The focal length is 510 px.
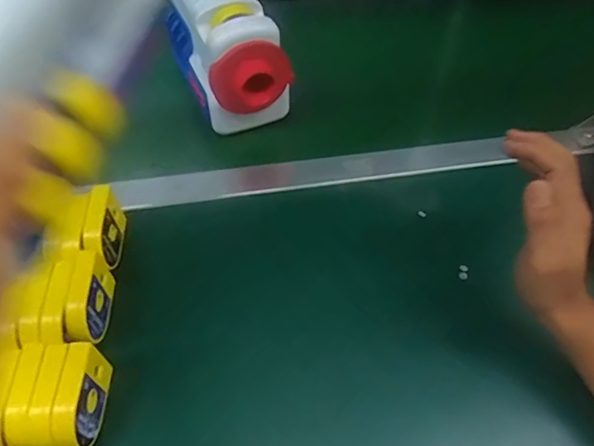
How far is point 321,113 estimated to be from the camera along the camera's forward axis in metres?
1.134

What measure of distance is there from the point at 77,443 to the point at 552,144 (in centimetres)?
40.9

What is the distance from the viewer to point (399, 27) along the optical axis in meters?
0.958

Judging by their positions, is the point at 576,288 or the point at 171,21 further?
the point at 171,21

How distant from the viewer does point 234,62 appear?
514 millimetres

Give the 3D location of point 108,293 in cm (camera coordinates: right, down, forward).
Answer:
(-17.0, 6.3, 46.7)

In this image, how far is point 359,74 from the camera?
1055mm

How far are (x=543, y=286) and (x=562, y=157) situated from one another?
98mm

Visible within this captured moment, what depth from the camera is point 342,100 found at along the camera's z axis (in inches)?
43.66

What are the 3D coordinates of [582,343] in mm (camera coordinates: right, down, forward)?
(219, 92, 380)

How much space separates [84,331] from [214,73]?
0.280 meters

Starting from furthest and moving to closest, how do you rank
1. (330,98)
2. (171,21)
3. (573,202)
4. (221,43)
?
(330,98) → (171,21) → (221,43) → (573,202)

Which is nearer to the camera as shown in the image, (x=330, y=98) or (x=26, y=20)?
(x=26, y=20)

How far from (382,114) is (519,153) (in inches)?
30.24

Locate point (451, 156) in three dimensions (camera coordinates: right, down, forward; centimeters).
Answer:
(18.2, -7.8, 58.7)

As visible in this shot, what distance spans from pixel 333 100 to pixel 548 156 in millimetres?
779

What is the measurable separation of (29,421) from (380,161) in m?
0.414

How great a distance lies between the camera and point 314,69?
105.5 centimetres

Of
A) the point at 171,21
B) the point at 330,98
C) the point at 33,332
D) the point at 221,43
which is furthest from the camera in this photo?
the point at 330,98

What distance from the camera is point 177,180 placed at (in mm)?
565

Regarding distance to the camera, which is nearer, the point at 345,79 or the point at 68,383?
the point at 68,383

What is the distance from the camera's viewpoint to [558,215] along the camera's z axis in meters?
0.360

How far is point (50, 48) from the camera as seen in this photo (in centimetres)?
22.0
